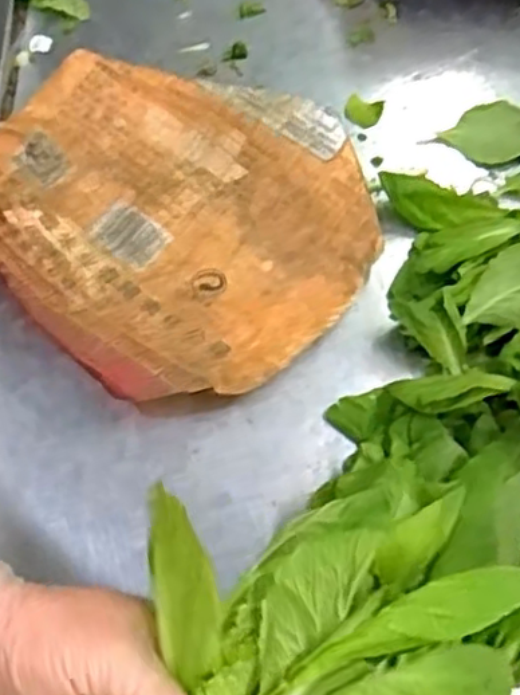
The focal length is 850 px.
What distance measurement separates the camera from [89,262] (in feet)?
1.887

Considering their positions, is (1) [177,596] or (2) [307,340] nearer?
(1) [177,596]

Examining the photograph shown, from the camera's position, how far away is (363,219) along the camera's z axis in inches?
23.43

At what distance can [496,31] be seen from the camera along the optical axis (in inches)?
26.82

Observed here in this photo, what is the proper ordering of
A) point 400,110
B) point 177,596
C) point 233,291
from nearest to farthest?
point 177,596 → point 233,291 → point 400,110

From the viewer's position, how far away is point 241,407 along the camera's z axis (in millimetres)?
559

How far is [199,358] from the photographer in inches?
21.54

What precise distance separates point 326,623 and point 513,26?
0.535 metres

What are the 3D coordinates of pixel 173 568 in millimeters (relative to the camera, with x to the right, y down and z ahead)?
(-35, 87, 335)

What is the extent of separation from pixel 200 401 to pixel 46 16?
13.32 inches

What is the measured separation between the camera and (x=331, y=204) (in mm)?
597

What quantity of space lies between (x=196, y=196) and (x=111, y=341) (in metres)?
0.139

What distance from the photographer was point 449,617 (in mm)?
333

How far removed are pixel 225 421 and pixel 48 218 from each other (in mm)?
185

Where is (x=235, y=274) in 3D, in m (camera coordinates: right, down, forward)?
(-0.018, -0.051, 0.589)

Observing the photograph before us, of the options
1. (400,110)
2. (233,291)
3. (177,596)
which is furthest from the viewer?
(400,110)

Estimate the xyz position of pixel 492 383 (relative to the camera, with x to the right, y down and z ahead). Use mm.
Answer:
(134, 21, 499)

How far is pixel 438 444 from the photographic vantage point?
51.3 centimetres

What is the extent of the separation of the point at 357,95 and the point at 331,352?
0.687 feet

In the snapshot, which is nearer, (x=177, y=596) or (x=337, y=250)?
(x=177, y=596)

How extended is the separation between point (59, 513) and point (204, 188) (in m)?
0.249

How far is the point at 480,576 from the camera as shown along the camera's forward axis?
34.4cm
